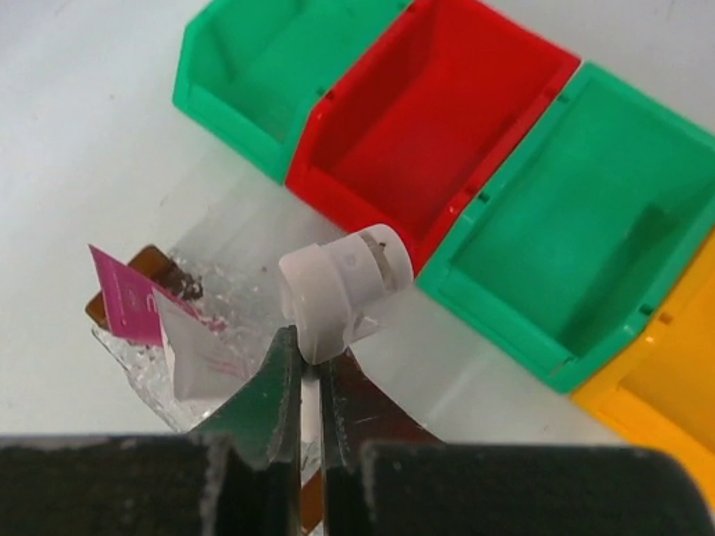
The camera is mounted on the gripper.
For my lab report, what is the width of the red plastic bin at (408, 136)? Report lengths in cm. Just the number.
12.2
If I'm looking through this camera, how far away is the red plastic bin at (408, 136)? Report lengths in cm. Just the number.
44.5
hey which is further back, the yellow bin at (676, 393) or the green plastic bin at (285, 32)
green plastic bin
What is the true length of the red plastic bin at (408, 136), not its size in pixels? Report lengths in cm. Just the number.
18.5
